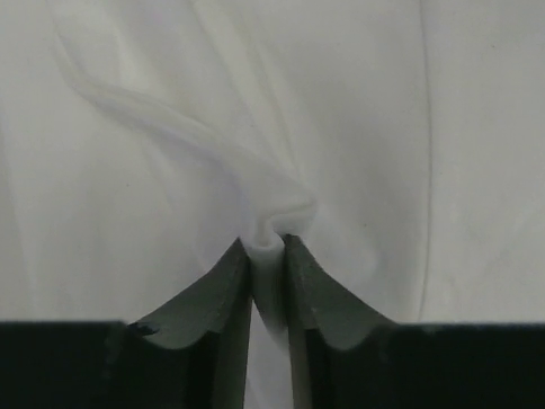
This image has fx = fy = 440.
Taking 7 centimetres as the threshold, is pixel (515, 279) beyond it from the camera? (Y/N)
Y
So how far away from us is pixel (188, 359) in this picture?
4.3 centimetres
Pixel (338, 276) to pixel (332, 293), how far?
7.2 centimetres
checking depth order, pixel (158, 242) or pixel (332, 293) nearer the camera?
Pixel (332, 293)
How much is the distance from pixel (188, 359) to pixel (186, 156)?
13.9 centimetres
